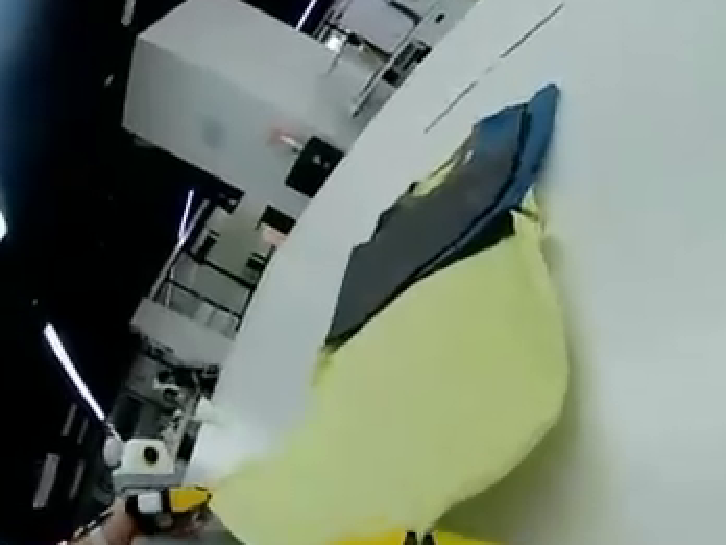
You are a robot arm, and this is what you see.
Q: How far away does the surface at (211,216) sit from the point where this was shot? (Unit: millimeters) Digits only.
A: 5874
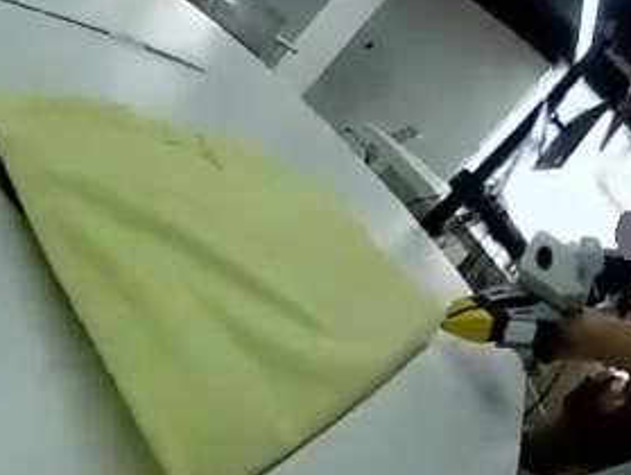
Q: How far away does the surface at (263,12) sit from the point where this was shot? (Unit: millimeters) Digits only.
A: 2846
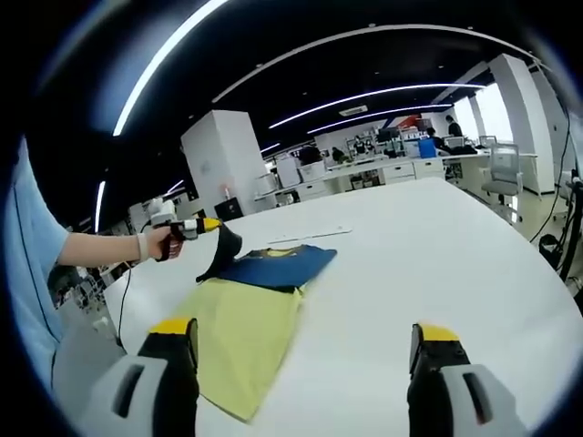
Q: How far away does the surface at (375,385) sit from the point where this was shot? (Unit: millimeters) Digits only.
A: 139
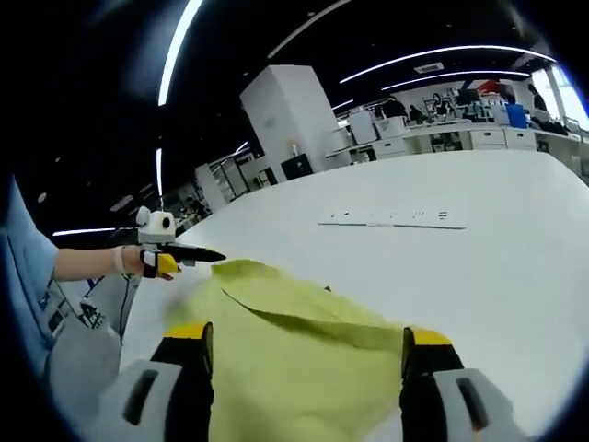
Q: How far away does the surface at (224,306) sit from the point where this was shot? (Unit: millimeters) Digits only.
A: 261
